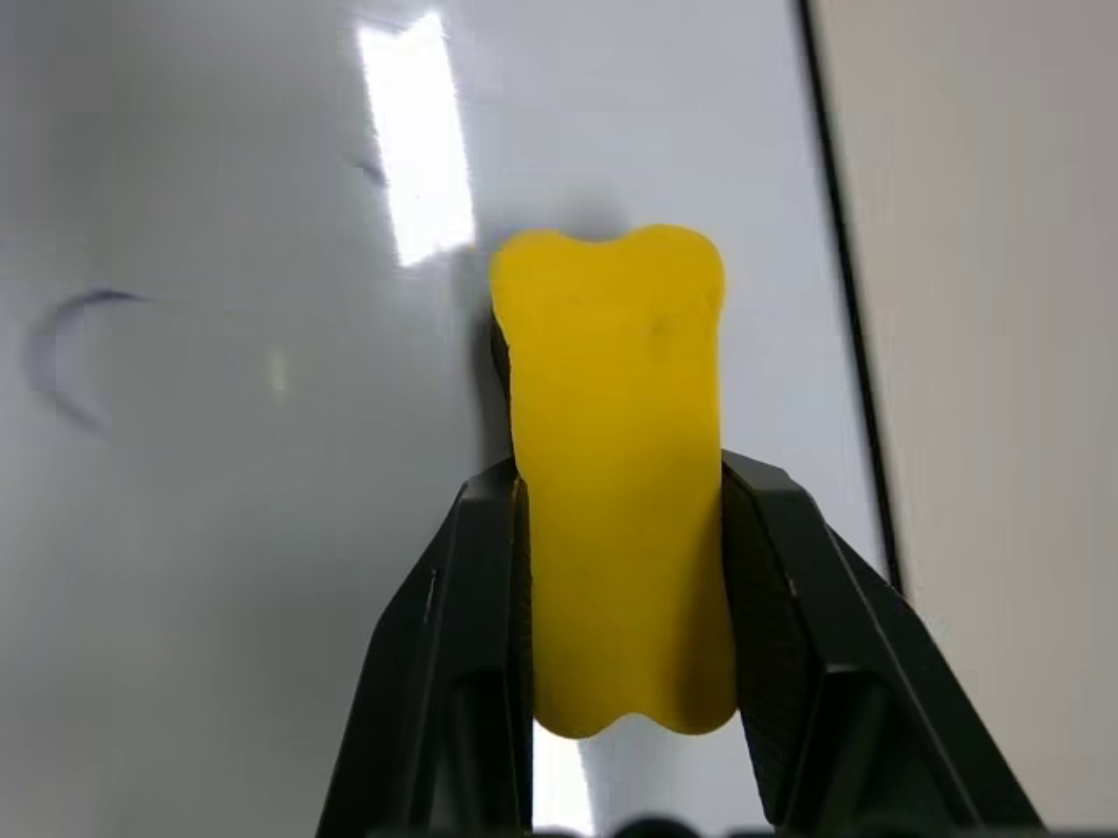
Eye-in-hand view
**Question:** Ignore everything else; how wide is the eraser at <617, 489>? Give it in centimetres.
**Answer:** That'd be about 2.5 centimetres.

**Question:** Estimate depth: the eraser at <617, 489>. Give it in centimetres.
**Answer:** It's about 8.7 centimetres away.

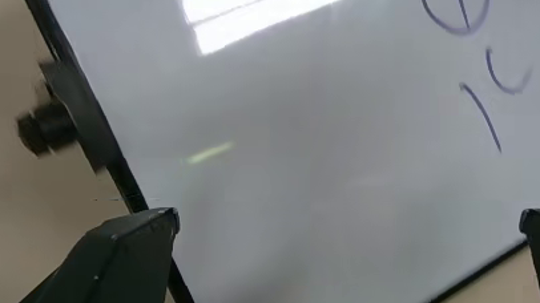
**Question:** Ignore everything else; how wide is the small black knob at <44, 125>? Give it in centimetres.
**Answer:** That'd be about 1.4 centimetres.

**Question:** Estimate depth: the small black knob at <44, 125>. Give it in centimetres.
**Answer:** It's about 13.7 centimetres away.

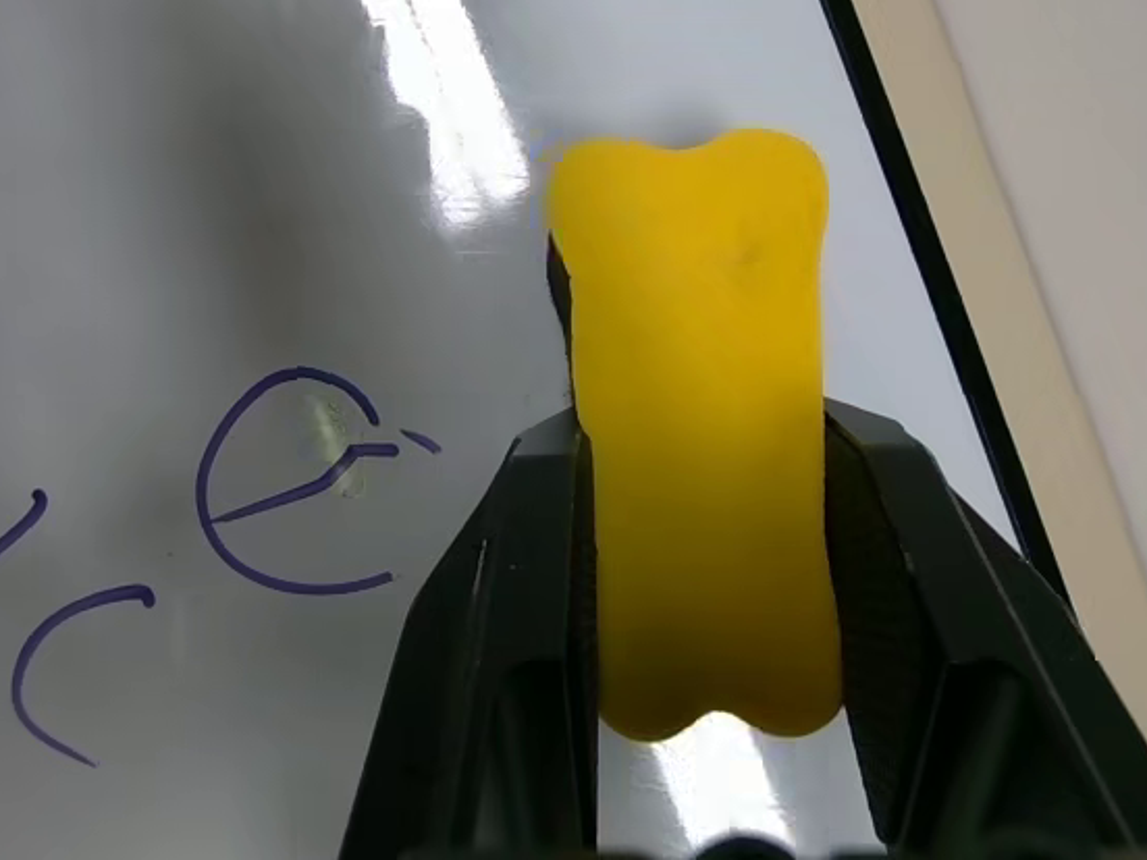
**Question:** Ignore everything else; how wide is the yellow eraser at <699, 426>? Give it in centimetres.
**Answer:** That'd be about 2.5 centimetres.

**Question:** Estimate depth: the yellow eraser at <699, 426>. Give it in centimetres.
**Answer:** It's about 8.8 centimetres away.

